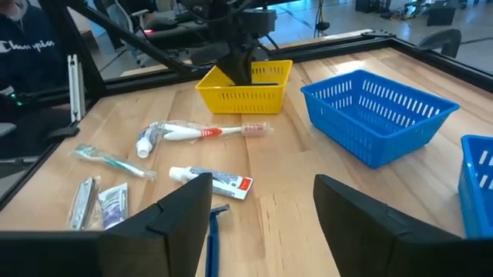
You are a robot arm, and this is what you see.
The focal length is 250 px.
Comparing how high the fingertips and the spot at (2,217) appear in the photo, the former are higher.
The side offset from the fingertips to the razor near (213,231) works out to 4.2 centimeters left.
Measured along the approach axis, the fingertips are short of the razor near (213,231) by 10.5 centimeters.
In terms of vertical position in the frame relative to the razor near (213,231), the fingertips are further up.
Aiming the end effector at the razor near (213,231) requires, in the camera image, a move down.
